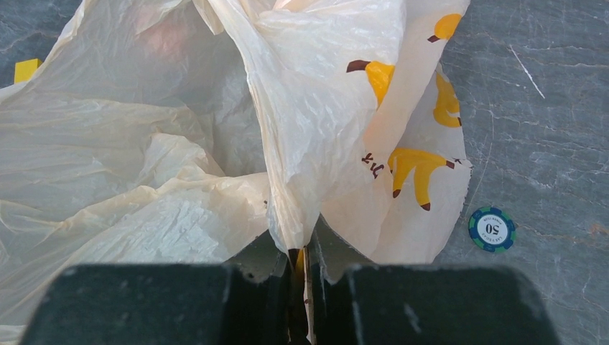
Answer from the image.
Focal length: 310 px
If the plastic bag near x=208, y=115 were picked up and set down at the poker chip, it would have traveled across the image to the right.
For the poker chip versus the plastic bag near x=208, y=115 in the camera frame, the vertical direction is down.
